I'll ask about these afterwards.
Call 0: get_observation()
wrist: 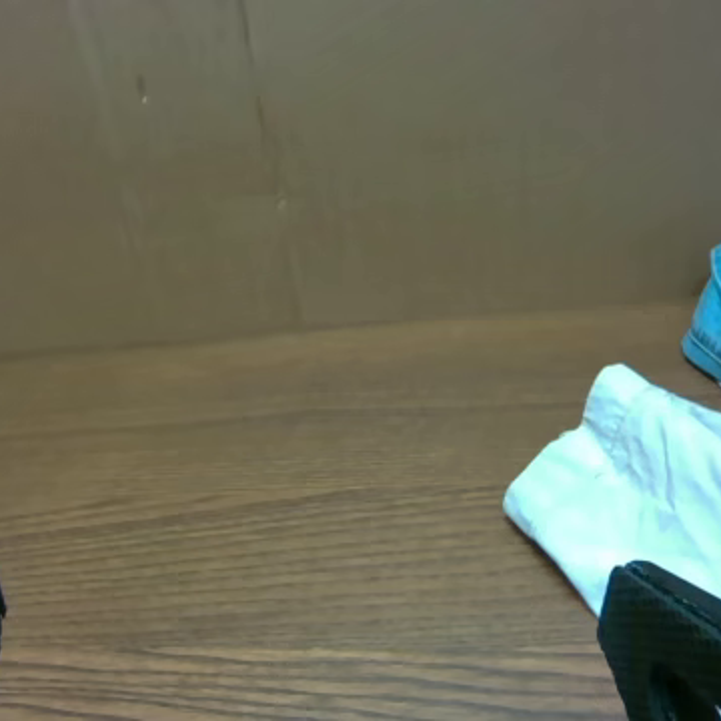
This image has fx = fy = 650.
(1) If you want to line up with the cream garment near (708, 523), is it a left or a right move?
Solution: right
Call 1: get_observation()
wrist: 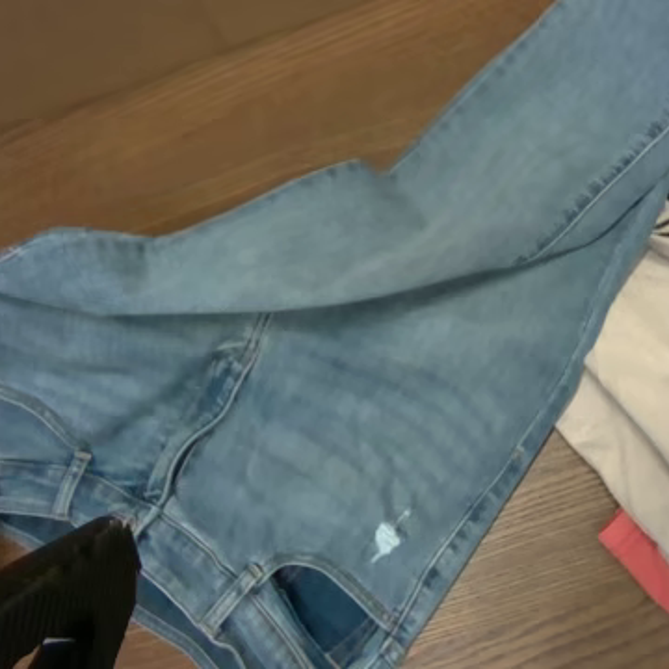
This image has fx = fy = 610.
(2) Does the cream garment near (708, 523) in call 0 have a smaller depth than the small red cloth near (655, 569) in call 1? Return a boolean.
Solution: True
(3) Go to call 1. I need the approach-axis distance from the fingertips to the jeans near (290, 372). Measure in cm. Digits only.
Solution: 33.4
